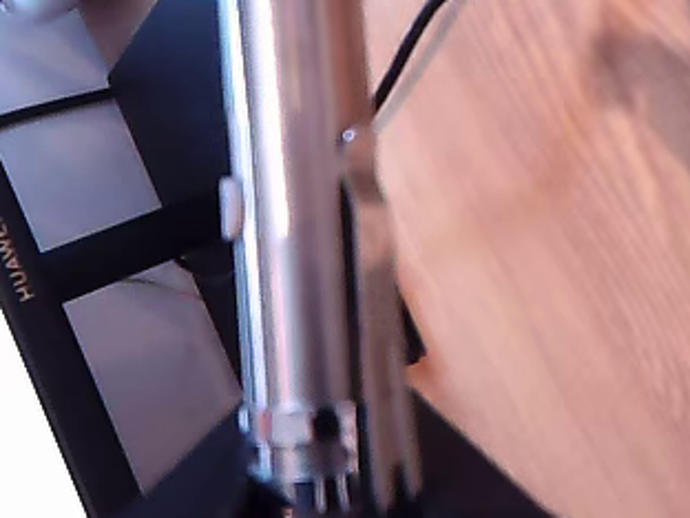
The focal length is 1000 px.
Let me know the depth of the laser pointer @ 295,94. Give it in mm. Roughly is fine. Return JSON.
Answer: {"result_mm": 103}
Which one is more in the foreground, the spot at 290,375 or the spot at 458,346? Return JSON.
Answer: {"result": "spot at 290,375"}
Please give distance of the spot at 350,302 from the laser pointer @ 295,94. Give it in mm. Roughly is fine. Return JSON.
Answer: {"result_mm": 22}
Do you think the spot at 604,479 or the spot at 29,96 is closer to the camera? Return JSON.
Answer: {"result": "spot at 604,479"}
